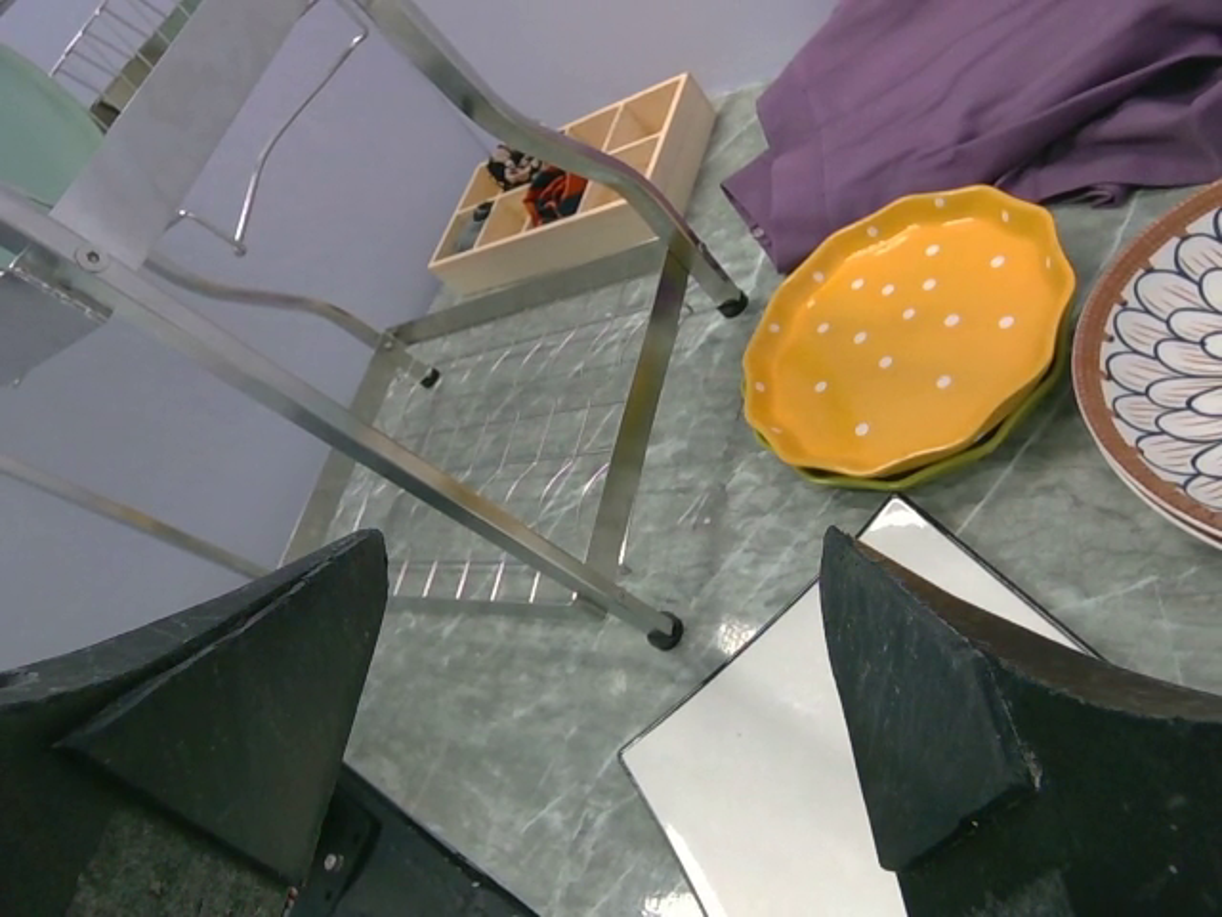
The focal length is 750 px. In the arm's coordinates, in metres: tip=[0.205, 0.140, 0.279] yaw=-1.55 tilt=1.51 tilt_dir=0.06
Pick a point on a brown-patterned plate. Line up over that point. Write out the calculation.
Brown-patterned plate: pixel (1148, 344)
Spot straight below the gripper: (992, 790)
Gap right in the picture ≈ 0.127 m
Gap up in the picture ≈ 0.176 m
Picture right, in the arm's axes = (cos(yaw), sin(yaw)) = (cos(-1.55), sin(-1.55)) = (0.021, -1.000)
Picture up, in the arm's axes = (-sin(yaw), cos(yaw)) = (1.000, 0.021)
Move = gap right · picture right + gap up · picture up = 0.127 · (0.021, -1.000) + 0.176 · (1.000, 0.021) = (0.179, -0.123) m
Goal = tip + move = (0.205, 0.140) + (0.179, -0.123) = (0.384, 0.017) m
Length of the move = √(0.179² + (-0.123)²) = 0.217 m
Lined up already (within 0.02 m)? 0.217 ≥ 0.02, so no
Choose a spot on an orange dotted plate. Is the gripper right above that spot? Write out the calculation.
Orange dotted plate: pixel (913, 329)
Spot straight below the gripper: (992, 790)
Gap right in the picture ≈ 0.028 m, ignoring height (the point only appears left of the landing spot because of the viewpoint)
Gap up in the picture ≈ 0.243 m
Picture right, in the arm's axes = (cos(yaw), sin(yaw)) = (cos(-1.55), sin(-1.55)) = (0.021, -1.000)
Picture up, in the arm's axes = (-sin(yaw), cos(yaw)) = (1.000, 0.021)
Move = gap right · picture right + gap up · picture up = 0.028 · (0.021, -1.000) + 0.243 · (1.000, 0.021) = (0.244, -0.023) m
Goal = tip + move = (0.205, 0.140) + (0.244, -0.023) = (0.449, 0.117) m
Length of the move = √(0.244² + (-0.023)²) = 0.245 m
Lined up (within 0.02 m)? 0.245 ≥ 0.02, so no
